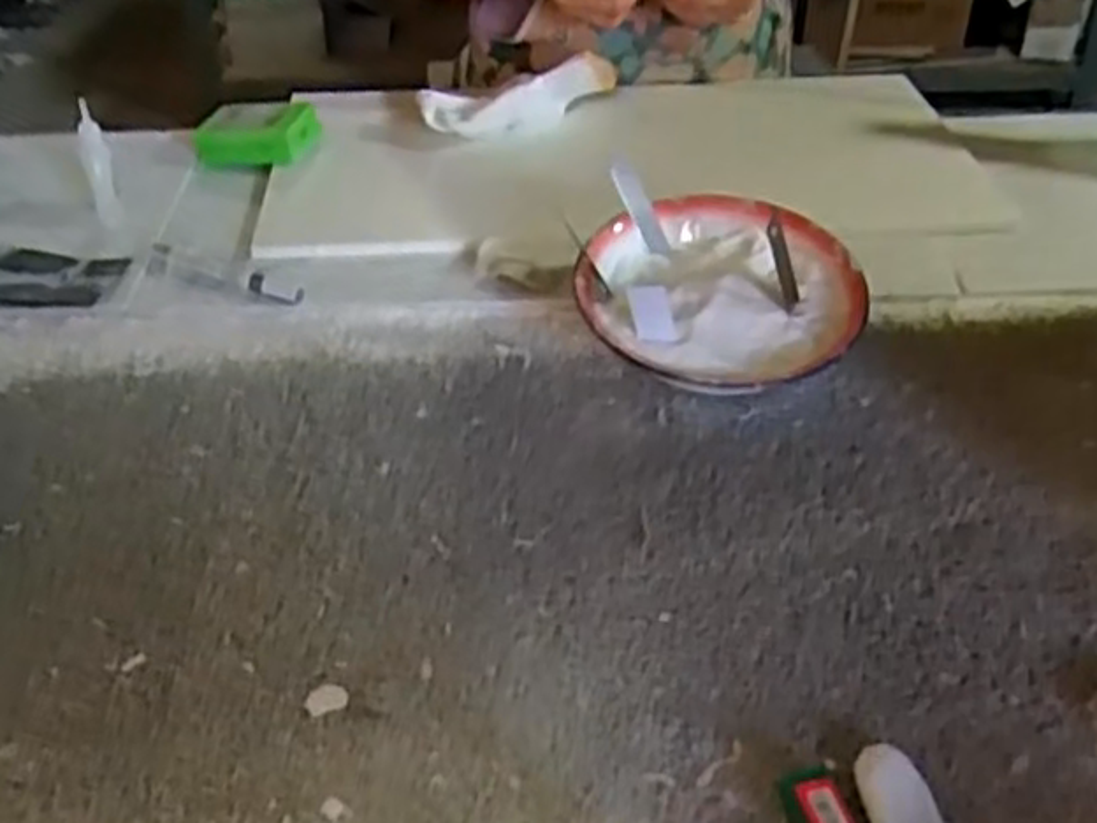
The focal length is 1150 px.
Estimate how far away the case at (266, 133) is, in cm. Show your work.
Opposite edges: (194, 148), (321, 128)
Real size ≈ 11.4 cm
Size in the image = √((321 - 194)² + (148 - 128)²) = 129 px
Distance from the camera = focal length · real size / size in the image = 1150 · 11.4 / 129 = 101.6 cm
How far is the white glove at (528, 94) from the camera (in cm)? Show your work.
Opposite edges: (425, 124), (617, 80)
Real size ≈ 18.0 cm
Size in the image = √((617 - 425)² + (124 - 80)²) = 197 px
Distance from the camera = focal length · real size / size in the image = 1150 · 18.0 / 197 = 105.1 cm
